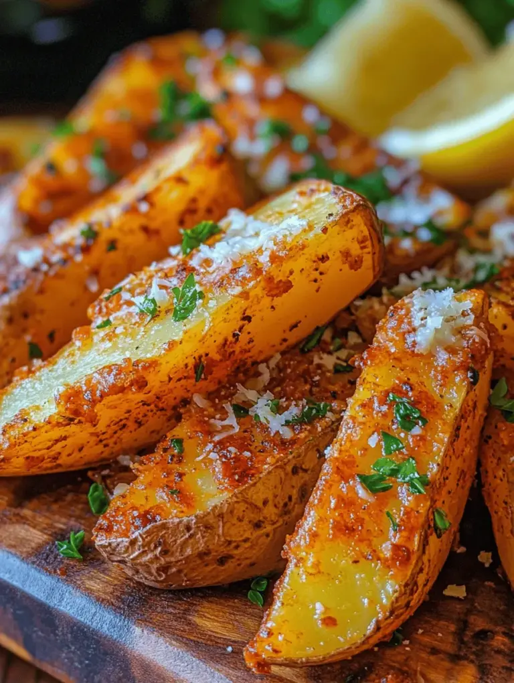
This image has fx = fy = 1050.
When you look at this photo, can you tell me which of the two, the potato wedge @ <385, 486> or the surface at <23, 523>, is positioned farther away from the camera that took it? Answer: the surface at <23, 523>
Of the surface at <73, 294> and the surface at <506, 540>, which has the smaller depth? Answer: the surface at <506, 540>
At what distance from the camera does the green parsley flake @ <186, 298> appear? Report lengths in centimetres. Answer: 21.2 cm
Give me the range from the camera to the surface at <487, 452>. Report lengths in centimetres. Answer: 21.6 cm
